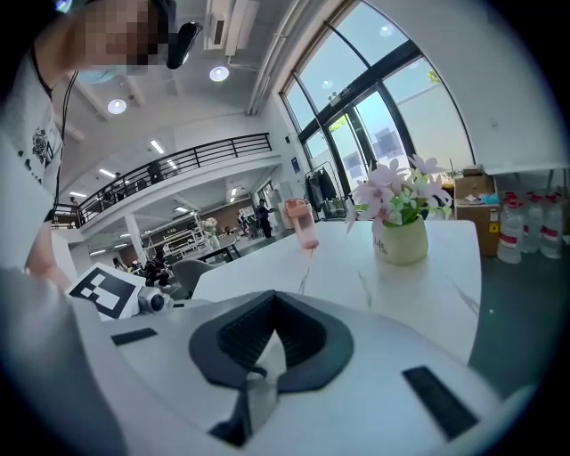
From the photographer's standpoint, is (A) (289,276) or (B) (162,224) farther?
(B) (162,224)

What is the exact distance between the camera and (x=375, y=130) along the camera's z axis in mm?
1714

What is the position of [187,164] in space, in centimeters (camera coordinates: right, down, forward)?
(-255.0, -177.8, 318.7)

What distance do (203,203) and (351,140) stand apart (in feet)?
16.33

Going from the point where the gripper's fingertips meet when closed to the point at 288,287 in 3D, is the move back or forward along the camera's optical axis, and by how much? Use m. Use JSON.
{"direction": "forward", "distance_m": 0.188}

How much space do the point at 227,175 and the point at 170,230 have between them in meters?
2.99

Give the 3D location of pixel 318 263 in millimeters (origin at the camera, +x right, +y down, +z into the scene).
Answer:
(110, 98, 351)

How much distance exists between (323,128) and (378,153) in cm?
133.1

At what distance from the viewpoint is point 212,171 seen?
3.36 metres

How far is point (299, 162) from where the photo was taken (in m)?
3.23

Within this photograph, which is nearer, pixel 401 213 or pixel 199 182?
pixel 401 213

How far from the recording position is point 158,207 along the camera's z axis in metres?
3.48

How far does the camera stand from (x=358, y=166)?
232.4 centimetres

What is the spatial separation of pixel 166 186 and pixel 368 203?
431.1cm

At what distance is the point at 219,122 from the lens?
3.32m

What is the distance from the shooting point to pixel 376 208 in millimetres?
197

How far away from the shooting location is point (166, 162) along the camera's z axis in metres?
2.97

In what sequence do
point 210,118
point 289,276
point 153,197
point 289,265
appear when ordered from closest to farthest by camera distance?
1. point 289,276
2. point 289,265
3. point 153,197
4. point 210,118

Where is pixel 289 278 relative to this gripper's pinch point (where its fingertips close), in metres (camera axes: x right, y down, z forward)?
(0.035, 0.078, 0.224)

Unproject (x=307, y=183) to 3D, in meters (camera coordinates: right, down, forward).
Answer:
(0.712, -1.060, 3.099)

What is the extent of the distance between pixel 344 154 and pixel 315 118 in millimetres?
1064

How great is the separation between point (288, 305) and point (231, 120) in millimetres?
4981

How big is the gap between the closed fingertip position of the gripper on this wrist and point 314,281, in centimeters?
20.5

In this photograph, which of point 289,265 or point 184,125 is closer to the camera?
point 289,265

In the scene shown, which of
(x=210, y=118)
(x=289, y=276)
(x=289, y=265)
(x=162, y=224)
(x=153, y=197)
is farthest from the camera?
(x=162, y=224)

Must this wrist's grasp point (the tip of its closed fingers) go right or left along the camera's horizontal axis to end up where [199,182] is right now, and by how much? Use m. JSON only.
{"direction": "left", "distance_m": 2.139}

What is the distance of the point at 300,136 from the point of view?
312.1cm
